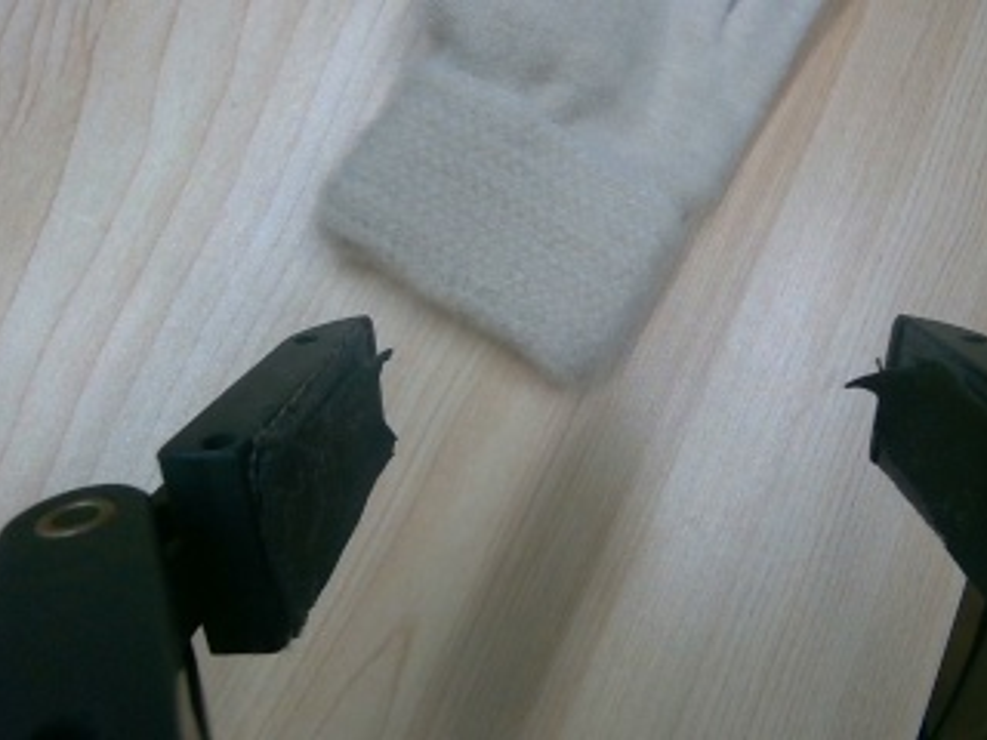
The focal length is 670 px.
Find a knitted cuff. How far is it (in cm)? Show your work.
Location: (491, 208)
Edge pixels: (369, 131), (649, 306)
Apparent size = sqrt((649 - 369)**2 + (306 - 131)**2) = 330 px
Physical size ~ 7.7 cm
Depth = focal length * physical size / apparent size = 670 * 7.7 / 330 = 15.6 cm
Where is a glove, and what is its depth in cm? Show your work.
Location: (528, 177)
Edge pixels: (431, 48), (712, 203)
Apparent size = sqrt((712 - 431)**2 + (203 - 48)**2) = 321 px
Physical size ~ 8.0 cm
Depth = focal length * physical size / apparent size = 670 * 8.0 / 321 = 16.7 cm
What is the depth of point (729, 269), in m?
0.176
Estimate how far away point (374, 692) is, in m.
0.149
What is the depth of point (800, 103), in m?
0.187
